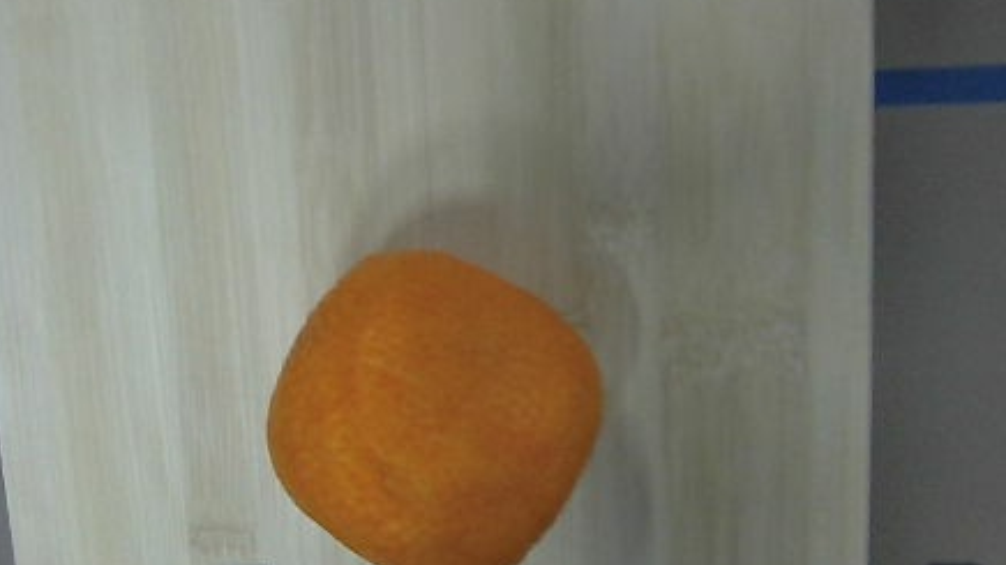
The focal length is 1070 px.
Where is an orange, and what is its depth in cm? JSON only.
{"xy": [434, 413], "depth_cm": 22.0}
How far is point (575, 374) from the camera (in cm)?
23.5
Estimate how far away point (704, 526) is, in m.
0.29
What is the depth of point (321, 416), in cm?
22.4
